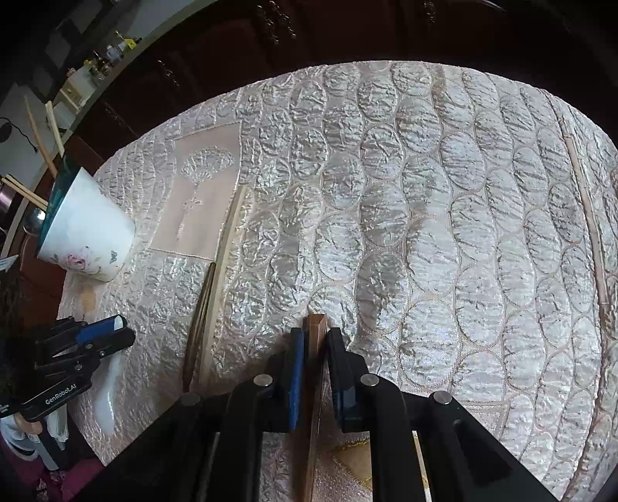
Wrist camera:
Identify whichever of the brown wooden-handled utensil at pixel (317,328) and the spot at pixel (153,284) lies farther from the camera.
The spot at pixel (153,284).
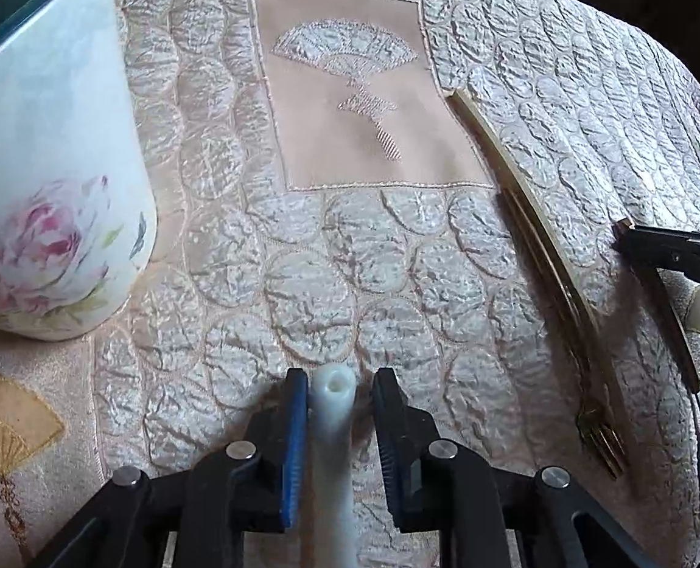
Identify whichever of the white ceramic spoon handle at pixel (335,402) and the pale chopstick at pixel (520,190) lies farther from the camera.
The pale chopstick.
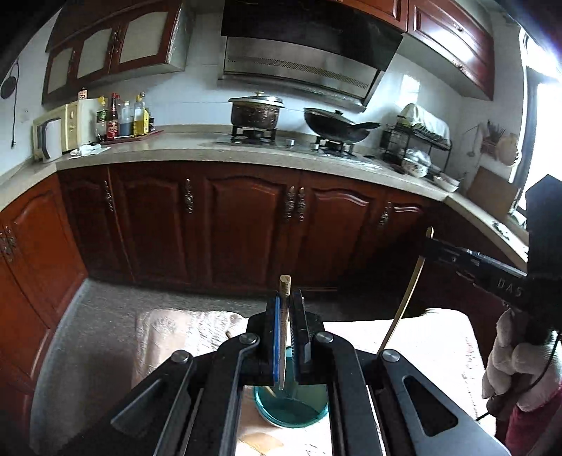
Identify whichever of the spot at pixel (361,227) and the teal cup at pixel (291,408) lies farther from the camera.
The spot at pixel (361,227).
